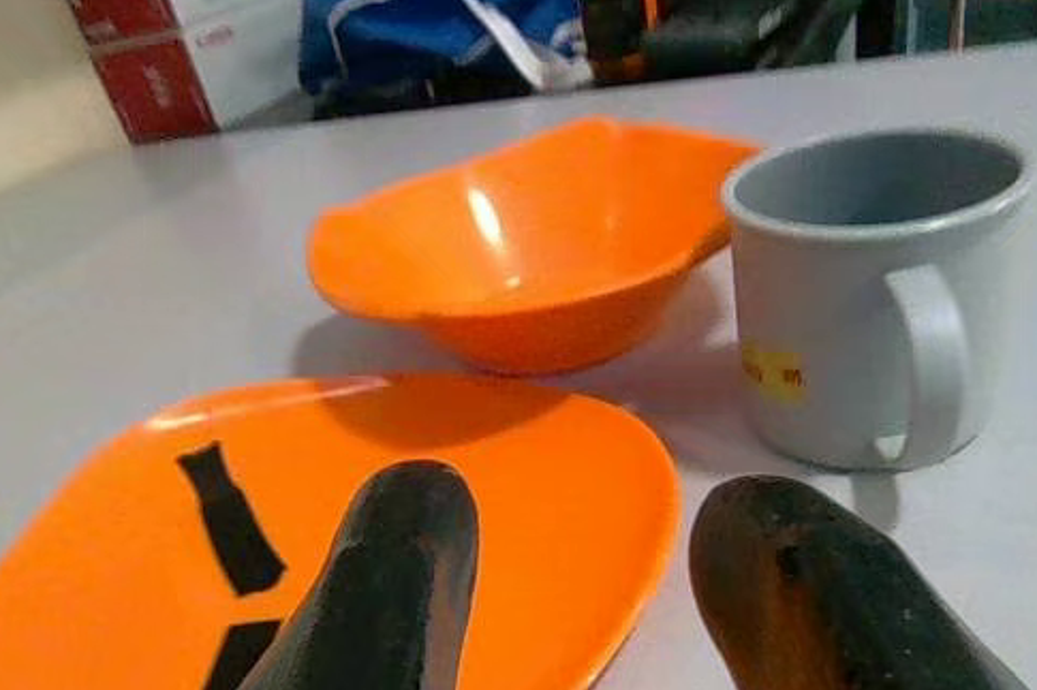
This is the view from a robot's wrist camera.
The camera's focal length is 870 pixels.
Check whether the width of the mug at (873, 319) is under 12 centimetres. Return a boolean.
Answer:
True
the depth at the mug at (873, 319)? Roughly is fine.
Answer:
The depth is 22 centimetres.
